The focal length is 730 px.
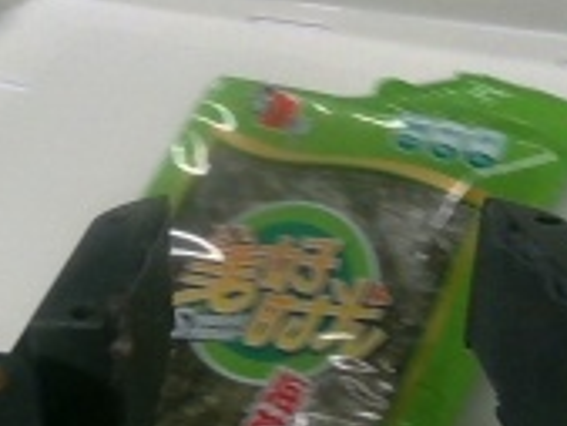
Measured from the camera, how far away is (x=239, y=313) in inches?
7.31

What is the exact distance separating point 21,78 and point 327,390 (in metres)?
0.21

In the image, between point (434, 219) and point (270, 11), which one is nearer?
point (434, 219)

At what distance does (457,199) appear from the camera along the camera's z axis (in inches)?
7.19

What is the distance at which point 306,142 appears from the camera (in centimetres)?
20.5

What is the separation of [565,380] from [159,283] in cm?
4.8

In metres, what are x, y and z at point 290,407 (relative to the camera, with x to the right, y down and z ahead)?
(0.001, 0.045, 0.168)

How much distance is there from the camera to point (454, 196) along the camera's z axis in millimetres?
183

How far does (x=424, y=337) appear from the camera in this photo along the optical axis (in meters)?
0.17

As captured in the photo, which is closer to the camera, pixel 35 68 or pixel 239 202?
pixel 239 202

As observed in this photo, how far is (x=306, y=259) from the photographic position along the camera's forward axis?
0.19 meters

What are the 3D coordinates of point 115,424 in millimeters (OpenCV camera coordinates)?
(-17, 22, 75)

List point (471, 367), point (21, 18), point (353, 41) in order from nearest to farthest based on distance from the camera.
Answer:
point (471, 367) < point (353, 41) < point (21, 18)

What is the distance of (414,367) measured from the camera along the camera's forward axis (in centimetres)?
16.4

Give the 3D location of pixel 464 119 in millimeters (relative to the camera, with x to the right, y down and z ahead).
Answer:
(47, -25, 194)

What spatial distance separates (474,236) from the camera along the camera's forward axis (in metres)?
0.18

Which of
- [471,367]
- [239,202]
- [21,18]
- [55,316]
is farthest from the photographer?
[21,18]

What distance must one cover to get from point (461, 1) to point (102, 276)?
0.19 meters

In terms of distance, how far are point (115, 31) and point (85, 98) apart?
0.120ft

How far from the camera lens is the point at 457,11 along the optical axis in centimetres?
23.8

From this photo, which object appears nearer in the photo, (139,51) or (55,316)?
(55,316)

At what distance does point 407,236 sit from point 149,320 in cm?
10.7

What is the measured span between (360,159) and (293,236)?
28mm
